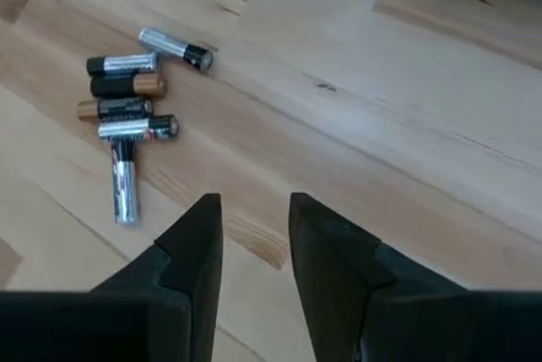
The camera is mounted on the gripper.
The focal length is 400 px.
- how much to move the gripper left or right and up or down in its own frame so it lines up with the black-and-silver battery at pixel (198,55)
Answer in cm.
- 2cm to the left and 2cm up.
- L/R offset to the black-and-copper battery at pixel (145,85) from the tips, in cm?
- 5cm to the left.
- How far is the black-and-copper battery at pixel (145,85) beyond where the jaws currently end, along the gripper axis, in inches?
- 6in.
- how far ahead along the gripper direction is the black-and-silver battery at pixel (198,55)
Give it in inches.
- 6in.
